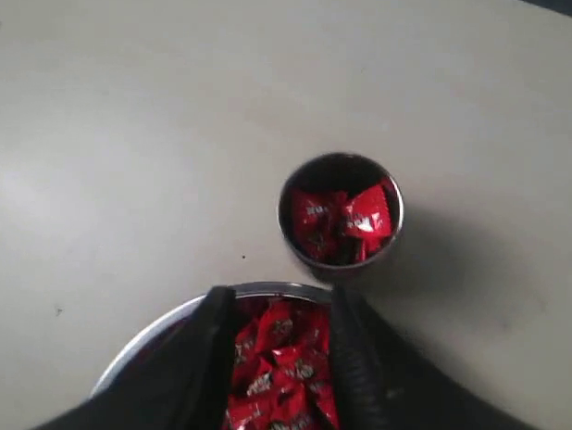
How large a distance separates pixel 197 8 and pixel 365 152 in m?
0.195

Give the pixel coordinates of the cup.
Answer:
[339, 267]

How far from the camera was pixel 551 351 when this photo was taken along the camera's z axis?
274 millimetres

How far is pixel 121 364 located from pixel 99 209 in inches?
4.94

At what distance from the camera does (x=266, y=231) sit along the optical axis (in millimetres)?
321

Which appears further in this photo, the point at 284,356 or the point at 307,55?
the point at 307,55

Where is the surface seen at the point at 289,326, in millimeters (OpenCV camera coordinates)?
(2, 65, 269)

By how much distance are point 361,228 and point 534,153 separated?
0.453 feet

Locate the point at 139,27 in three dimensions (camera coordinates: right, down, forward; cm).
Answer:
(-12.6, -16.1, 38.9)

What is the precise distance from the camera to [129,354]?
0.899ft

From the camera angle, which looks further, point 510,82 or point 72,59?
point 72,59

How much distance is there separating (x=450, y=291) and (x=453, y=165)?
3.37 inches

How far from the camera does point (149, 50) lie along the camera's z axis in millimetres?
381

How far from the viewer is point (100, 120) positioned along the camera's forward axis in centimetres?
36.9

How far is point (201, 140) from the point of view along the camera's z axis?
34.9 centimetres

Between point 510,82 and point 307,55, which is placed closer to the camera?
point 510,82

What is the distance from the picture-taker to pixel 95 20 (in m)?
0.399

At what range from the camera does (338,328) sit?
0.346 feet
